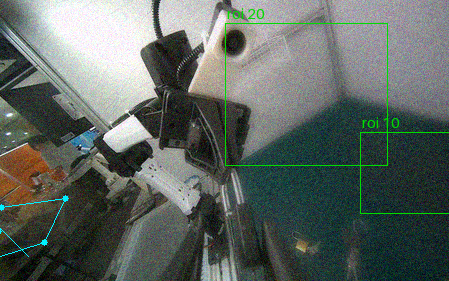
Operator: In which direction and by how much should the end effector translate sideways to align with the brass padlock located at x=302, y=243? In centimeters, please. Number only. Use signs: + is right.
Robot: 17.8
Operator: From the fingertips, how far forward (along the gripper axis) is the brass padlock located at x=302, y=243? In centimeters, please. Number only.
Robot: 17.9
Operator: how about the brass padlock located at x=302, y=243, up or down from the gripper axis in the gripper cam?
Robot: down
